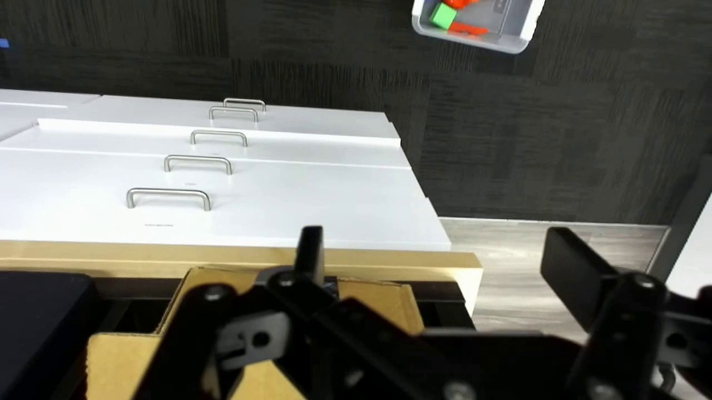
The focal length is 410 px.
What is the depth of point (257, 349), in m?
0.115
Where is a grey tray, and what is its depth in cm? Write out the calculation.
Location: (484, 25)
Edge pixels: (413, 27), (535, 27)
Size in the image = 535 - 413 = 122 px
Actual size ≈ 34.1 cm
Distance = focal length × actual size / size in the image = 410 × 34.1 / 122 = 114.6 cm
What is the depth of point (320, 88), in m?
1.281
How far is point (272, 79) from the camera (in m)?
1.258
